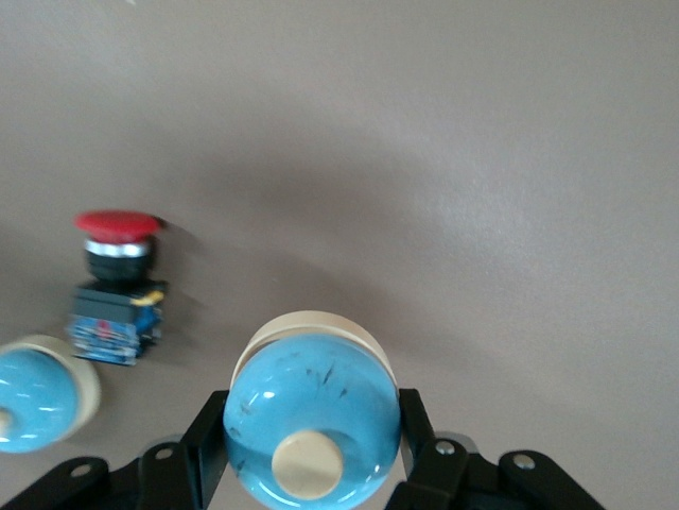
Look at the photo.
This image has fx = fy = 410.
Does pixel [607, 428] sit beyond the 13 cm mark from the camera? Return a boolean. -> true
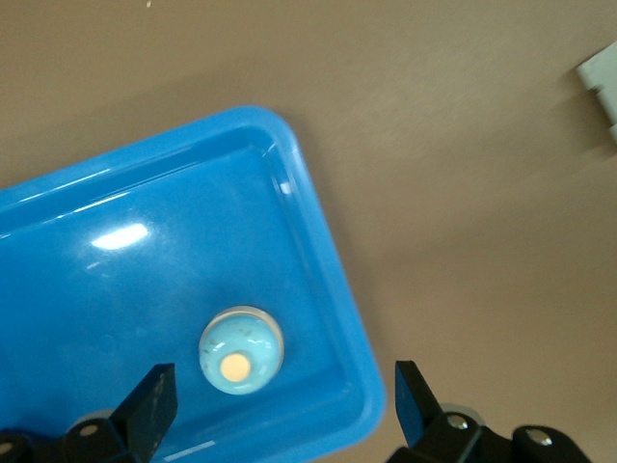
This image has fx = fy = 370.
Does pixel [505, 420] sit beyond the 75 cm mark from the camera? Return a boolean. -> false
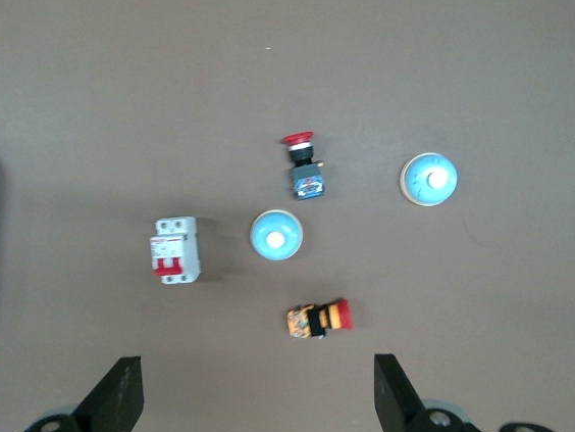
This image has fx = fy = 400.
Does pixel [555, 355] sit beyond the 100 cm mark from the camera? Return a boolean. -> false
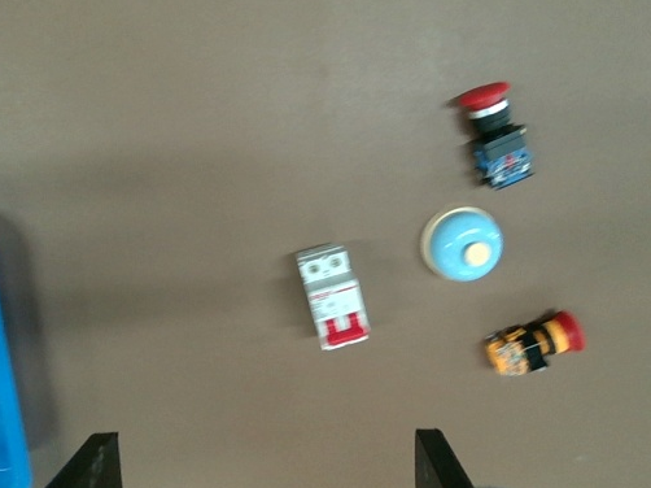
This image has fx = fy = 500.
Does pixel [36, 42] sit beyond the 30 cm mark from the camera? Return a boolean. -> true
